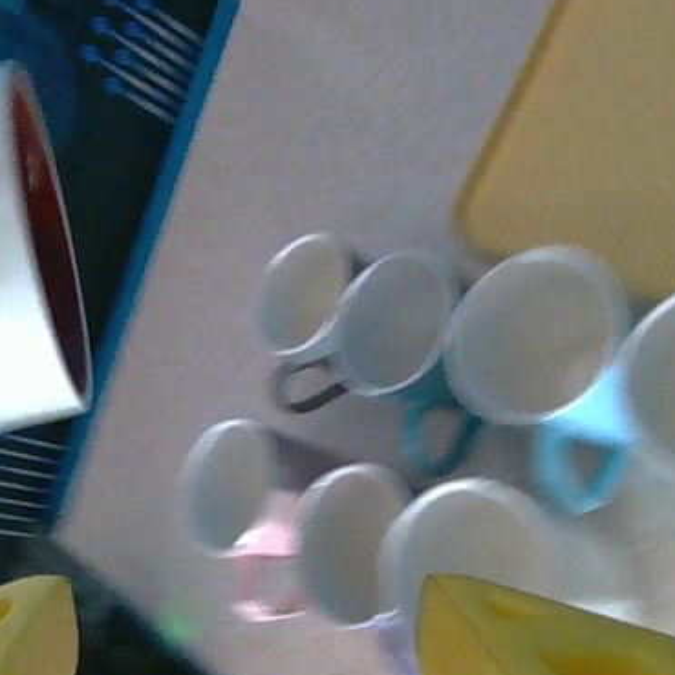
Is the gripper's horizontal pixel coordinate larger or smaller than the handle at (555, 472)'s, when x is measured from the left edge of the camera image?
smaller
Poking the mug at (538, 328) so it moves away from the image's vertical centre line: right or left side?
left
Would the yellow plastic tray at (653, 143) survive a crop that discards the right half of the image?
no
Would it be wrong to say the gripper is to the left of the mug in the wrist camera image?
no
